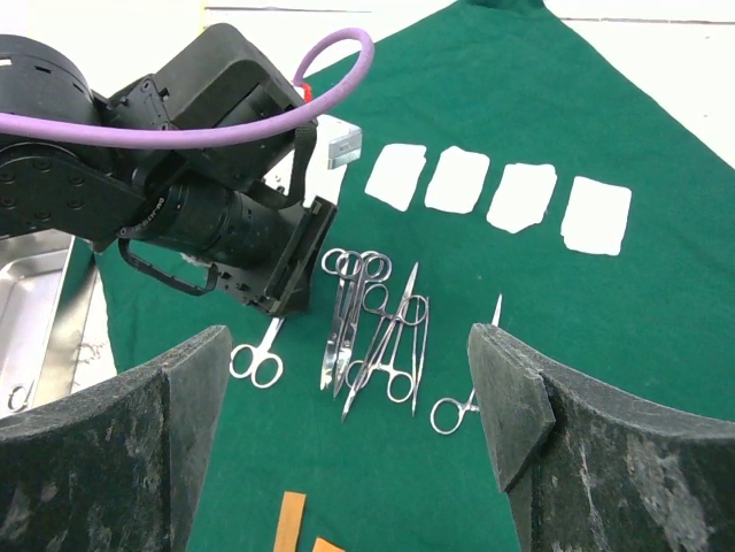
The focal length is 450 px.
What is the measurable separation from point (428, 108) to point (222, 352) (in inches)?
16.80

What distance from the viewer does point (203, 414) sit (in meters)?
0.12

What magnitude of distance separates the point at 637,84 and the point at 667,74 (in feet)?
0.10

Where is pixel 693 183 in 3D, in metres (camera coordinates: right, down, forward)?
(0.285, -0.083, 0.393)

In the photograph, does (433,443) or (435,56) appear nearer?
(433,443)

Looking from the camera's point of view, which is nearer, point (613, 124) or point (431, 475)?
point (431, 475)

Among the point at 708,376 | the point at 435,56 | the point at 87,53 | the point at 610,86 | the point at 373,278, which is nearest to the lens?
the point at 708,376

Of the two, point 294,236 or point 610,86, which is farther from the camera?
point 610,86

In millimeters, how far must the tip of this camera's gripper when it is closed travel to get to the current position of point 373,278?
274

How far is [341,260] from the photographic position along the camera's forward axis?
439mm

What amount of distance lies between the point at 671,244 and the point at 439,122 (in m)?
0.25

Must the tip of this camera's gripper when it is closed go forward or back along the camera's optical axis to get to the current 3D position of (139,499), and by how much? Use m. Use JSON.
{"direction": "back", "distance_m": 0.062}

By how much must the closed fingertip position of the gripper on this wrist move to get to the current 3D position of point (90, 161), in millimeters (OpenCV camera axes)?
(-117, -70, 49)

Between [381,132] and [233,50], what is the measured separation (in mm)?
298

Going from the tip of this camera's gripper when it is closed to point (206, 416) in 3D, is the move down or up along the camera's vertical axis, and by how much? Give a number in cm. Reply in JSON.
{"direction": "down", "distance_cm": 2.0}

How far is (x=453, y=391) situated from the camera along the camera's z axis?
14.35 inches

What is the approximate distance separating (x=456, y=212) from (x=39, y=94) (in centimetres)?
33.0

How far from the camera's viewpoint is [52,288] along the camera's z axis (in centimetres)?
51.4

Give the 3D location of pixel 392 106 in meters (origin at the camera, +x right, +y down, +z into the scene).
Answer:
(0.025, -0.193, 0.507)

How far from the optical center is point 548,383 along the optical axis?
92 mm

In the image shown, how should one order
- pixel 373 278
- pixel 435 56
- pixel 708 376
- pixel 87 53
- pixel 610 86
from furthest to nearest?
pixel 87 53 > pixel 435 56 > pixel 610 86 > pixel 373 278 > pixel 708 376

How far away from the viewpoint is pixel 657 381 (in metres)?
0.33

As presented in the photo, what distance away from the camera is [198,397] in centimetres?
11.8

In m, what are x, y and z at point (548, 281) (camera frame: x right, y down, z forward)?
(0.152, 0.003, 0.384)

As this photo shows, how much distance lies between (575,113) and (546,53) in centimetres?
9.1

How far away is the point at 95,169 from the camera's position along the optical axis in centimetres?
20.0

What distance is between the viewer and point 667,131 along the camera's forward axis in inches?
16.52
